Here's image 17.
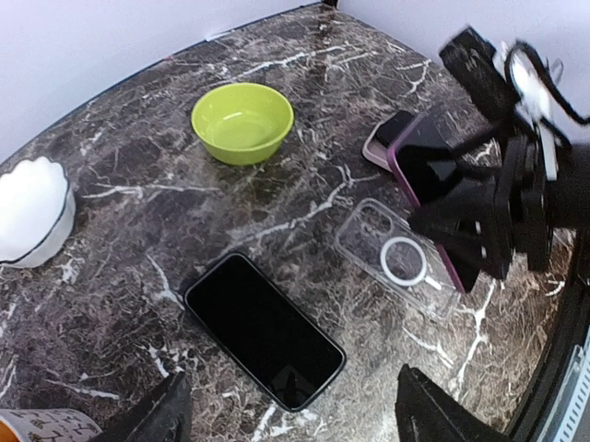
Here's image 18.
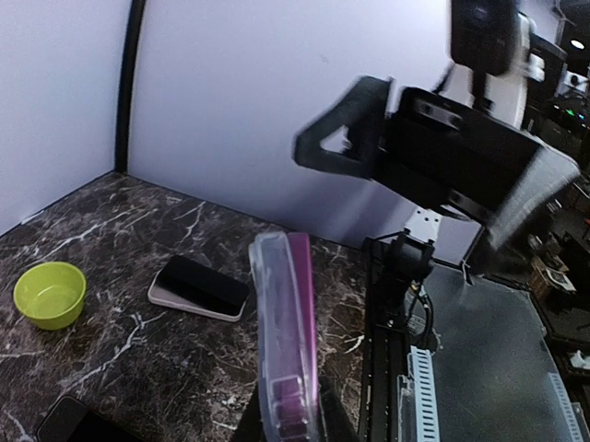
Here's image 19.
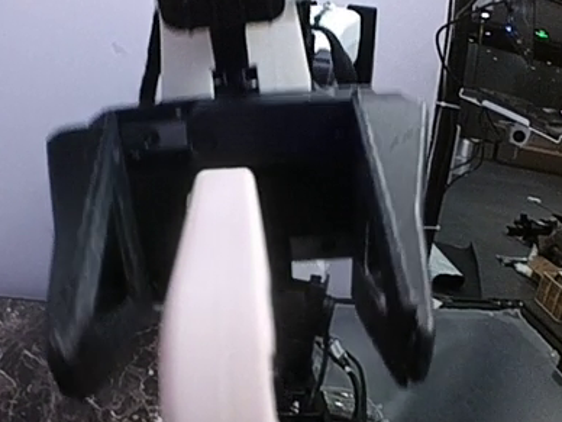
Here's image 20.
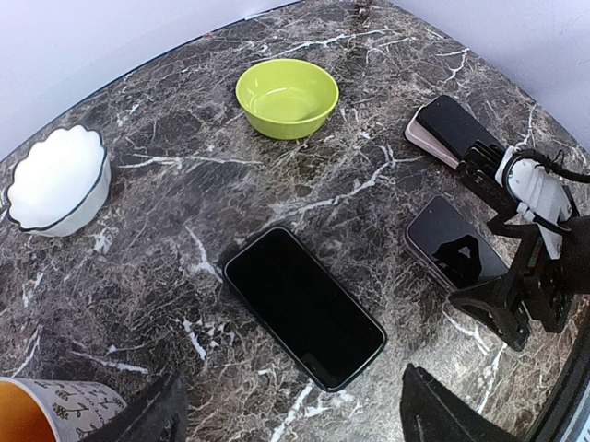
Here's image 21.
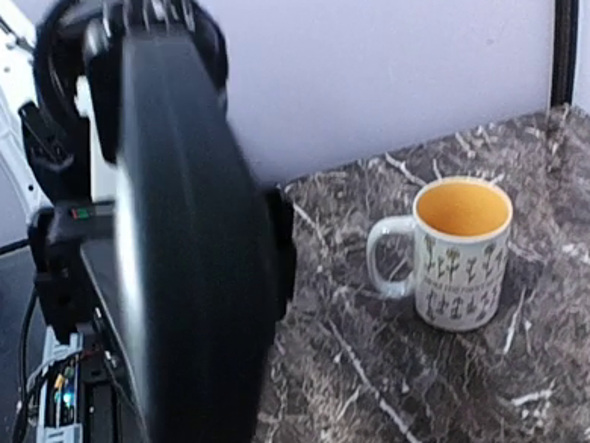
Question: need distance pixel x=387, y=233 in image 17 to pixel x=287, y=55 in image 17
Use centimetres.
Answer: My estimate is 35.3 cm.

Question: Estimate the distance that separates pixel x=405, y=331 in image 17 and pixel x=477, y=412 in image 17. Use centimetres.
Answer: Around 12.7 cm.

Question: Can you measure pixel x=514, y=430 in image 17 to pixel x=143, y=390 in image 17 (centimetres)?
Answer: Close to 38.9 cm.

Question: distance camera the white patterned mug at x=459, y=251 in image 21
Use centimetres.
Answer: I'd estimate 40.5 cm.

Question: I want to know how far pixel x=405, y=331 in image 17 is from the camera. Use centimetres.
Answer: Roughly 28.7 cm.

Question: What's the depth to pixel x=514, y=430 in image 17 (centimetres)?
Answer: About 23.3 cm from the camera.

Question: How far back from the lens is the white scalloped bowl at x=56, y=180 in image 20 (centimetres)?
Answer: Approximately 31.1 cm.

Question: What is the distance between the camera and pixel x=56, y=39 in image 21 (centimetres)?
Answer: Pixel x=56, y=39 in image 21 sits about 20.4 cm away.

